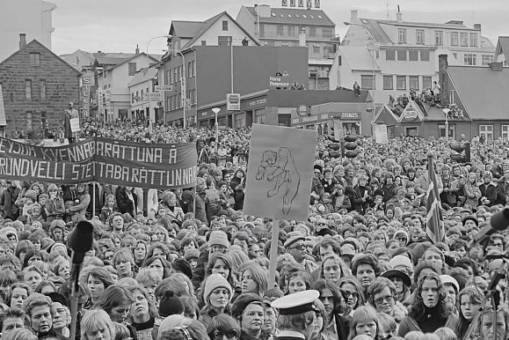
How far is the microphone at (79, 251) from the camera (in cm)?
409.4
